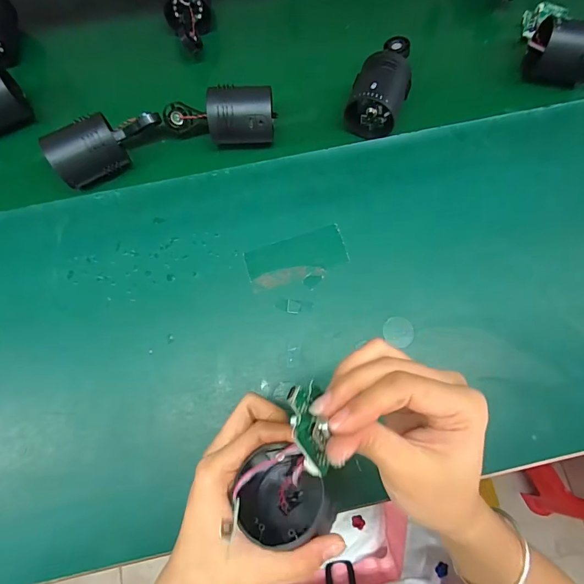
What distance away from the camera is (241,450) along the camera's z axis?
0.732ft

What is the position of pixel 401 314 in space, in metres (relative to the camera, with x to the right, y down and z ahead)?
(0.106, 0.022, 0.355)

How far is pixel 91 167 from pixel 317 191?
0.230 m

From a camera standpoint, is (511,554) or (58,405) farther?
(58,405)

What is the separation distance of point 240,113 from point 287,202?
100mm

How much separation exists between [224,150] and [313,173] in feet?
0.376

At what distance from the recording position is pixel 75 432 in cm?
32.6

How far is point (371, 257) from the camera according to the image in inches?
14.69

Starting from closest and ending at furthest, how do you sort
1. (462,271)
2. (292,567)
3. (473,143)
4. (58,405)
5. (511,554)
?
(292,567) < (511,554) < (58,405) < (462,271) < (473,143)

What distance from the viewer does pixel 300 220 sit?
383 mm

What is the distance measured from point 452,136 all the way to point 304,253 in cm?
21.9

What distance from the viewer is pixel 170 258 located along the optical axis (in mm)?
373

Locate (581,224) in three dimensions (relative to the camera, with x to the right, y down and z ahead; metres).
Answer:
(0.305, -0.071, 0.387)

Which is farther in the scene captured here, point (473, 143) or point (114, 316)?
point (473, 143)

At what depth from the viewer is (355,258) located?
0.370 metres

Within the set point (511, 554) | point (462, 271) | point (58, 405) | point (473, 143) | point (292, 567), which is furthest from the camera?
point (473, 143)

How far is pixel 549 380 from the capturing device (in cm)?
33.4

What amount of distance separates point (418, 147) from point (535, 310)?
208mm

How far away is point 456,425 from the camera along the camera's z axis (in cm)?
18.1

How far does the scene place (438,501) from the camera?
0.616ft

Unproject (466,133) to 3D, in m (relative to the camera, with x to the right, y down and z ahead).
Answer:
(0.196, -0.178, 0.411)

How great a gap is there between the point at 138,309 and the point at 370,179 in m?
0.273

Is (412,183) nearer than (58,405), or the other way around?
(58,405)
